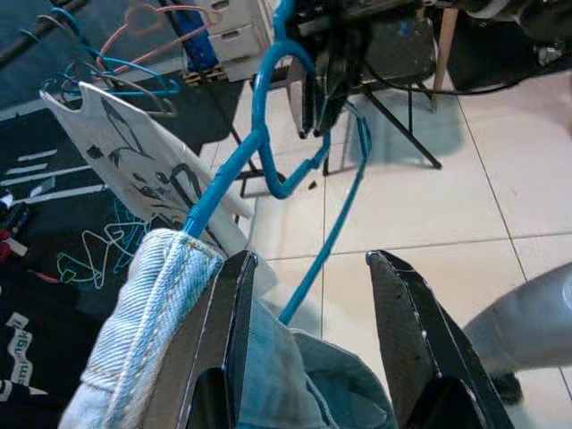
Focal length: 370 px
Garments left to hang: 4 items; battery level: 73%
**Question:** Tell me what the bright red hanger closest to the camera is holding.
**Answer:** The hanger closest to the camera is blue, not red, and it has light blue denim on it.

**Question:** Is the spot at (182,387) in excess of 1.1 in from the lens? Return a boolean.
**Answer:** True

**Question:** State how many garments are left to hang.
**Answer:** There are 4 items left to hang.

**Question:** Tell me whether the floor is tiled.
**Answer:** Yes, it is tiled.

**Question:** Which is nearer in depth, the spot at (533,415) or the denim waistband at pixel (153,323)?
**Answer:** denim waistband at pixel (153,323)

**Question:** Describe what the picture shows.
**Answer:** A gripper's two dark fingers reach toward light blue denim on a blue hanger, above a pale tiled floor with more hangers off to the left.

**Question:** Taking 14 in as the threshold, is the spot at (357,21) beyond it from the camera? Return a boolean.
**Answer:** False

